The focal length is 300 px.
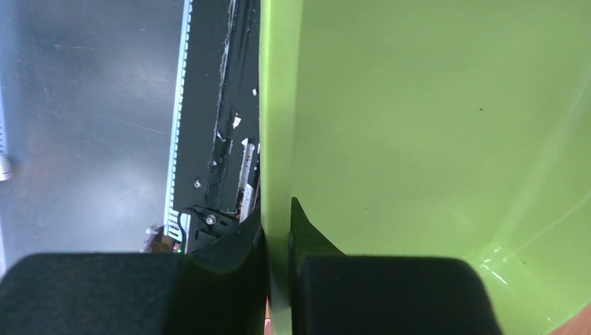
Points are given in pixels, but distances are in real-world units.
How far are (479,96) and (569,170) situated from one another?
0.348 feet

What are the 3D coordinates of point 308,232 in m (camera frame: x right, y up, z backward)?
(0.005, -0.022, -0.098)

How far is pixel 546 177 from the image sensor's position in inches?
9.79

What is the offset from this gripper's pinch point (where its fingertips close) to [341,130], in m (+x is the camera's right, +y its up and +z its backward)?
(0.036, 0.041, -0.036)

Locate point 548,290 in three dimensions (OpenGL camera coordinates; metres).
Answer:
(0.220, -0.107, -0.255)

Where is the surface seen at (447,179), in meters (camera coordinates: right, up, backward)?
(0.126, -0.011, -0.242)

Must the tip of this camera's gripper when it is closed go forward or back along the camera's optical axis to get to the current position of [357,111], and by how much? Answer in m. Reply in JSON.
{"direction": "forward", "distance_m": 0.034}

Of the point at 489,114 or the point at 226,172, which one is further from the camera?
the point at 226,172

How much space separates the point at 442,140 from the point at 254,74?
0.218m

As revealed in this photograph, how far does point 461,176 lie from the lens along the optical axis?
245mm

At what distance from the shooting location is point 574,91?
0.225 m

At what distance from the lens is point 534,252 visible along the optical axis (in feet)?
0.862

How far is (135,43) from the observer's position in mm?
384

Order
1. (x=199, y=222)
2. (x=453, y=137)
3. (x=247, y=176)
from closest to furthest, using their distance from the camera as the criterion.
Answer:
(x=453, y=137) < (x=247, y=176) < (x=199, y=222)

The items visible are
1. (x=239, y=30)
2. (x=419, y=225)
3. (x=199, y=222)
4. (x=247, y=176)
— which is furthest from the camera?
(x=199, y=222)

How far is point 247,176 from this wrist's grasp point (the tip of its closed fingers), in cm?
24.1

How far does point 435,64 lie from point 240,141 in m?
0.244

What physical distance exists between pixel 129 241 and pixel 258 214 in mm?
456

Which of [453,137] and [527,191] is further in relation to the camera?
[527,191]

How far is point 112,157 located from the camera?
0.448 meters

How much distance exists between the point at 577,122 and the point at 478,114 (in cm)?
8.3

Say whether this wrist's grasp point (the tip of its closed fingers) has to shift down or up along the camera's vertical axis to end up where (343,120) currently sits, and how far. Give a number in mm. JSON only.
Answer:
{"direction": "up", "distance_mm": 47}

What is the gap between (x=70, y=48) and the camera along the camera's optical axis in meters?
0.420

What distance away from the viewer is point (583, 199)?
23.4 centimetres

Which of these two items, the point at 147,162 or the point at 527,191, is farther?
the point at 147,162

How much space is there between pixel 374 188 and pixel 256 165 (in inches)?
7.60

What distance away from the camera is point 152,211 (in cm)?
45.0
